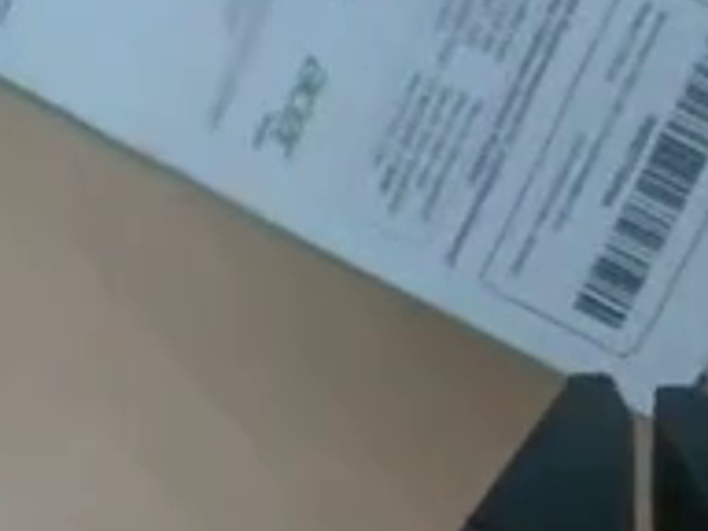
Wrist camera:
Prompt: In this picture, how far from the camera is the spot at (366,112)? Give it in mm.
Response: 144 mm

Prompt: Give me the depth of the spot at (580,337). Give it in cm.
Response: 14.1 cm

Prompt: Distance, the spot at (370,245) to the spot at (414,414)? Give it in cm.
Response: 3.0 cm

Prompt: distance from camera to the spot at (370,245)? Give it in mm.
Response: 149 mm

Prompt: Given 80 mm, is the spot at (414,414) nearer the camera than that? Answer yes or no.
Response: no

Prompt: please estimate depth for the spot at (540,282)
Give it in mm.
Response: 142 mm

